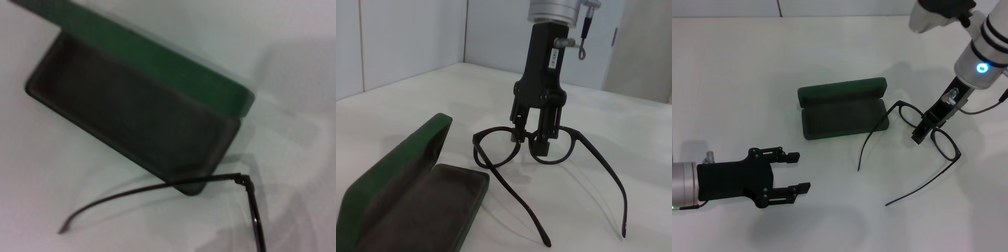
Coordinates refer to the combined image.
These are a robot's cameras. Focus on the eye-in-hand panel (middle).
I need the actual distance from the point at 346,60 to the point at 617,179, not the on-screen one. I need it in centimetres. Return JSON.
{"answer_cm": 43.9}
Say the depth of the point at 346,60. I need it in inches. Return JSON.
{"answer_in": 20.2}
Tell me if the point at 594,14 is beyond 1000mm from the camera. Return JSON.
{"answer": false}
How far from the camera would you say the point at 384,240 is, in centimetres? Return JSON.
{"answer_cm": 26.2}
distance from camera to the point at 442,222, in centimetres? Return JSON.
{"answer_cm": 28.8}
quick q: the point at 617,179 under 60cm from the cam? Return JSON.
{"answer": true}
